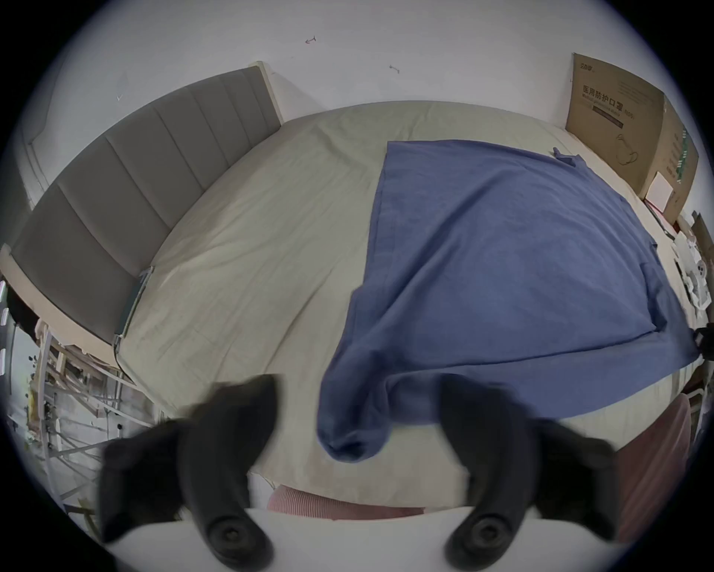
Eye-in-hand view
For this image, determine the depth of the spot at pixel (351, 318). In inches, please.
Answer: 7
Say whether the spot at pixel (193, 172) sits closer to the lens than the spot at pixel (468, 186) does. (yes/no)
Answer: No
How far is the spot at pixel (291, 432) from where the picture was taken (inches)?
Answer: 5
Depth to the spot at pixel (414, 180), please. In inches, please.
Answer: 11
Of the spot at pixel (480, 344) and the spot at pixel (324, 176), which is a longer way from the camera?
Answer: spot at pixel (324, 176)
How distant is the spot at pixel (193, 172) from the spot at pixel (324, 176) (inches)?
Answer: 17
Checking: how far is the spot at pixel (291, 432) from the spot at pixel (468, 186) (inches)?
Answer: 14
